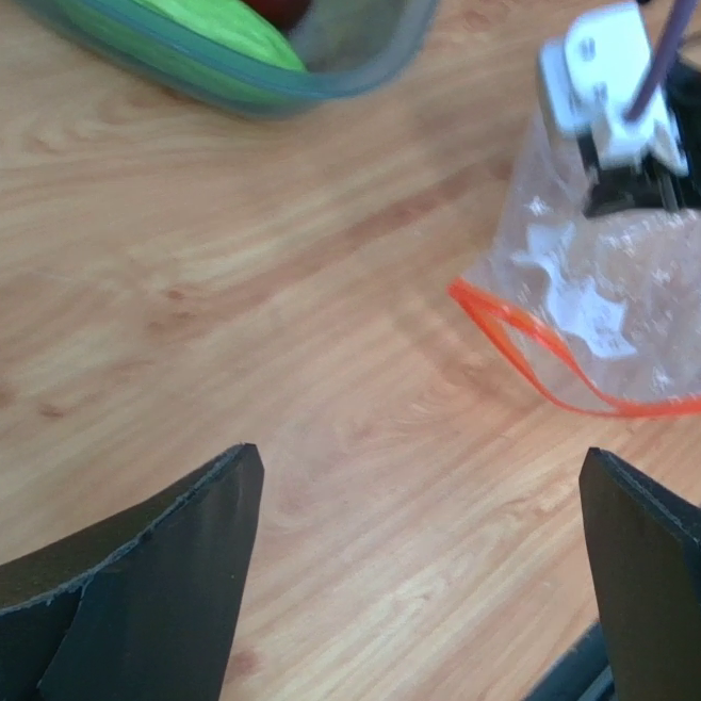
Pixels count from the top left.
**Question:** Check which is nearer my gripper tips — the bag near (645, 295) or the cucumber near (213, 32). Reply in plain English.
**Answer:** Between the cucumber near (213, 32) and the bag near (645, 295), the end-of-arm tool is nearest to the cucumber.

